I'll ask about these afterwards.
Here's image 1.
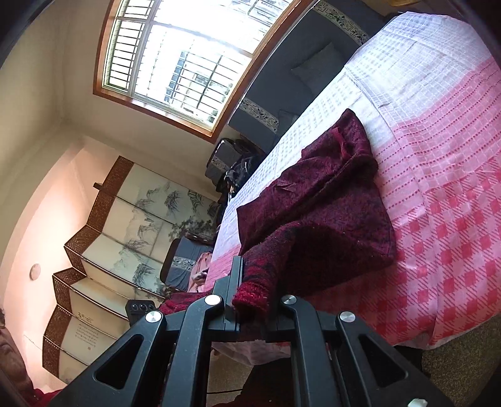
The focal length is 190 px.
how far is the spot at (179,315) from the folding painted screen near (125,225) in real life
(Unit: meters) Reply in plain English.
The Euclidean distance from the folding painted screen near (125,225) to the spot at (179,315) measures 2.30 m.
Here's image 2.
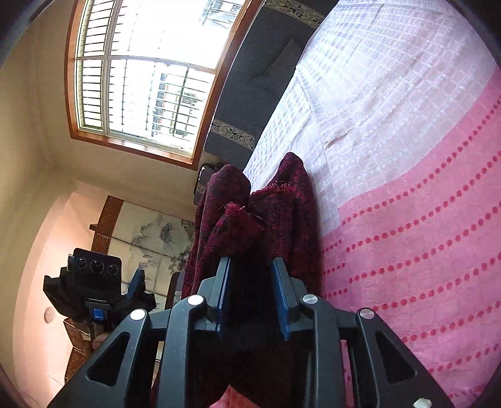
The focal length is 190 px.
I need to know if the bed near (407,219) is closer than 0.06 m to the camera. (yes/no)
No.
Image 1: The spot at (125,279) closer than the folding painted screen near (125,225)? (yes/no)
Yes.
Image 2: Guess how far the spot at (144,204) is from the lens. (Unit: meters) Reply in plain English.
Looking through the camera, the spot at (144,204) is about 2.15 m away.
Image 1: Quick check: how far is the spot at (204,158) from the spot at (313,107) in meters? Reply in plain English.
Straight-line distance, the spot at (204,158) to the spot at (313,107): 1.70 m.
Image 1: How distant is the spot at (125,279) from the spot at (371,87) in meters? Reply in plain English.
The distance from the spot at (371,87) to the spot at (125,279) is 2.27 m.
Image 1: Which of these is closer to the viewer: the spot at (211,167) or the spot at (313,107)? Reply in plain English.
Weighing the spot at (211,167) against the spot at (313,107) for camera distance, the nearer is the spot at (313,107).
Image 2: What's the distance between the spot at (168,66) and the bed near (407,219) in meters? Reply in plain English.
The Euclidean distance from the spot at (168,66) to the bed near (407,219) measures 1.81 m.
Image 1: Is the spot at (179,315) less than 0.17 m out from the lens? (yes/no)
Yes.
